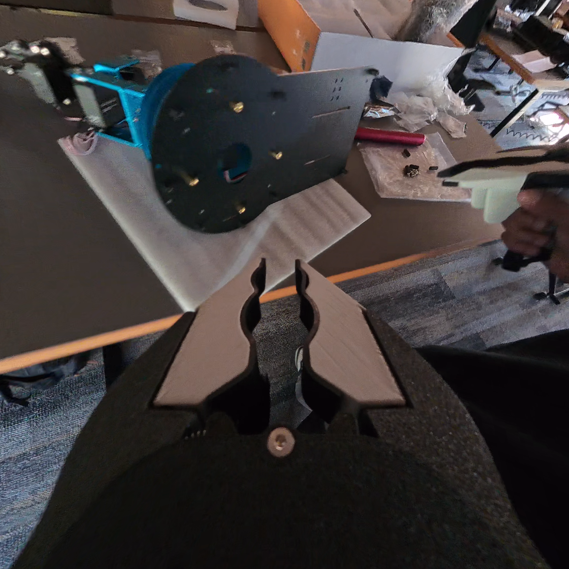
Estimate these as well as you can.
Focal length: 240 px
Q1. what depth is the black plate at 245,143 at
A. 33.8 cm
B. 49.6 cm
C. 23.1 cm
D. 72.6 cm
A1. C. 23.1 cm

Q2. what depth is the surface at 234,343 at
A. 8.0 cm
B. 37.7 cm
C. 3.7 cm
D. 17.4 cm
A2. A. 8.0 cm

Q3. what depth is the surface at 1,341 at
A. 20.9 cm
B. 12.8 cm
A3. A. 20.9 cm

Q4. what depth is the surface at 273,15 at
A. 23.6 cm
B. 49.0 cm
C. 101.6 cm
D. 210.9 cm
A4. B. 49.0 cm

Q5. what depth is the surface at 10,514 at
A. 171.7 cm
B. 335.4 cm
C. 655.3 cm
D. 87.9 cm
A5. D. 87.9 cm

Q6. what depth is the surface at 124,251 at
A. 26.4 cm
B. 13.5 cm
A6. A. 26.4 cm

